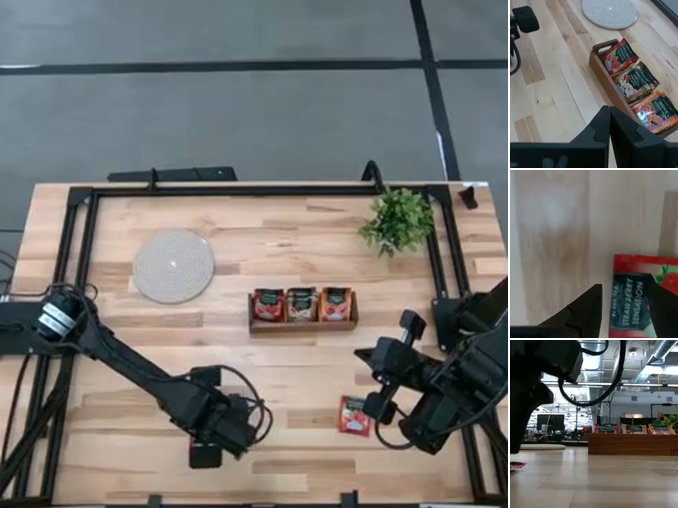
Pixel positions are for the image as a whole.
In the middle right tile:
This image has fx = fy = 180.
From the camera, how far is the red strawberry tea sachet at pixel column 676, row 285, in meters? Close to 0.112m.
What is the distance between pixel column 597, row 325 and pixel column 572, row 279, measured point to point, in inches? Close to 1.7in.
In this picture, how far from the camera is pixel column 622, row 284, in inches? It's 4.6in away.
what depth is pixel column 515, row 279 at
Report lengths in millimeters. It's about 130mm away.
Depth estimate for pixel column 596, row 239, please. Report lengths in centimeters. Somewhere near 11.5cm.
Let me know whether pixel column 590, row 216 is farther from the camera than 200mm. No.
